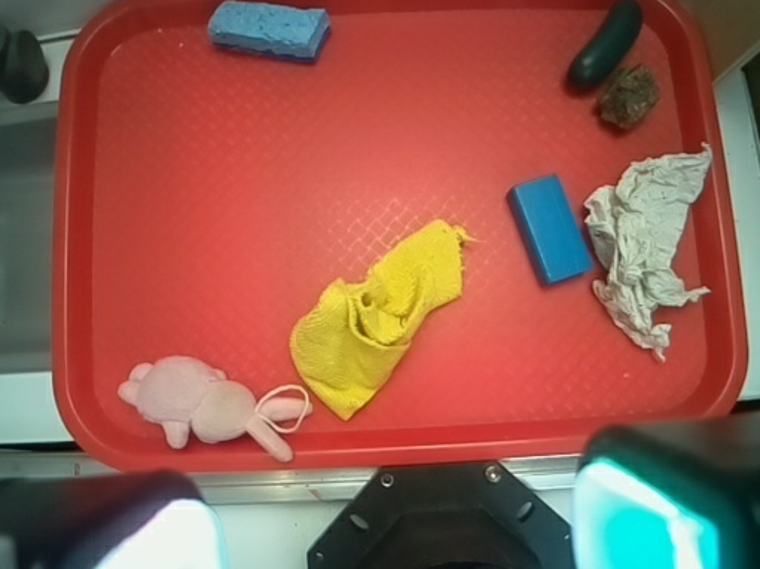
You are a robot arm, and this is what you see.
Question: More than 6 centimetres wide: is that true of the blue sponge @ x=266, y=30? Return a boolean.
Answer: False

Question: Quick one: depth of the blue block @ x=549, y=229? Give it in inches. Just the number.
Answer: 11.8

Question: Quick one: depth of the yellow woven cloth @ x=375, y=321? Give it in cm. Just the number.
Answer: 28.5

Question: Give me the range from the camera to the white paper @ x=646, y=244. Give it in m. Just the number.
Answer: 0.298

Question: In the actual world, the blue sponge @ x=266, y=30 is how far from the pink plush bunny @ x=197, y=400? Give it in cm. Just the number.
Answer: 23.2

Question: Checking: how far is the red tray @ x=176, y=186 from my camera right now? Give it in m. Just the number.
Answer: 0.307

